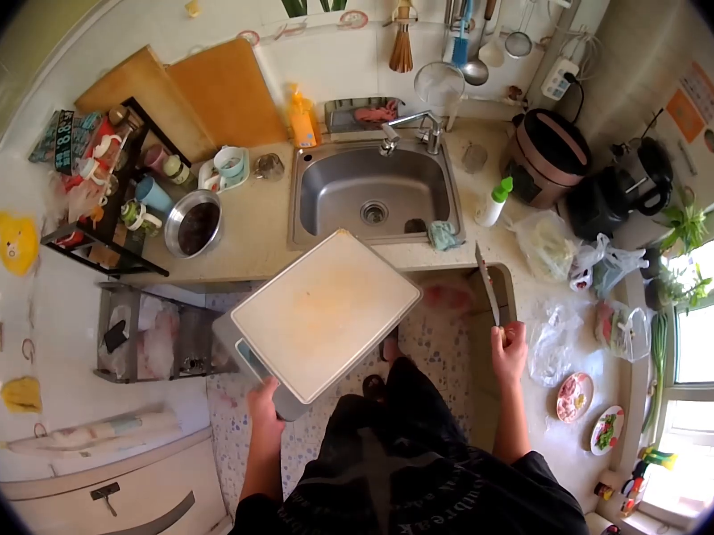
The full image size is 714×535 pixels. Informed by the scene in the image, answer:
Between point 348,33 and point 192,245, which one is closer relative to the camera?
point 348,33

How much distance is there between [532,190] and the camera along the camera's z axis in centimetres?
73.1

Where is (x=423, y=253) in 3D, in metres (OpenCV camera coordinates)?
(0.198, -0.043, 0.811)

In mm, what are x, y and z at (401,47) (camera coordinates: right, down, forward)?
(120, -588, 556)

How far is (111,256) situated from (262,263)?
717mm

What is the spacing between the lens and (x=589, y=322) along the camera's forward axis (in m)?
0.689

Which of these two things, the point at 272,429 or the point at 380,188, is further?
the point at 380,188

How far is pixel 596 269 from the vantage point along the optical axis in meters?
0.704

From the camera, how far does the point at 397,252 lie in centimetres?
81.1

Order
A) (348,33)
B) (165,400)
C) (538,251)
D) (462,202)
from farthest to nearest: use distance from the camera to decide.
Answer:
1. (165,400)
2. (462,202)
3. (538,251)
4. (348,33)

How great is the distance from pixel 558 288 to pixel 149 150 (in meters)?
1.581

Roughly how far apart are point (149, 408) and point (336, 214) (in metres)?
1.192

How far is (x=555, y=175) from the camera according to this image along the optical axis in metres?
0.626

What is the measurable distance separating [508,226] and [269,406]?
32.86 inches

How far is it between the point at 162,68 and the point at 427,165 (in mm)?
1009

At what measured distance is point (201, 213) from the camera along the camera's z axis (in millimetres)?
894

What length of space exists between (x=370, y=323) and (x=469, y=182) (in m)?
0.607

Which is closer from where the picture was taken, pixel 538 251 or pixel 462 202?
pixel 538 251

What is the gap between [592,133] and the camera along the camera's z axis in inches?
22.29

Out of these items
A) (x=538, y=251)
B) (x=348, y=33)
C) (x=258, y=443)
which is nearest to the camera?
(x=258, y=443)

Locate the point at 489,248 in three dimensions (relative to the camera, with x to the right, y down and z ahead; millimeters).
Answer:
(422, -60, 804)

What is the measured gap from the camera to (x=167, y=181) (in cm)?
92.6

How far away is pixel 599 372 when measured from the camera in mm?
661
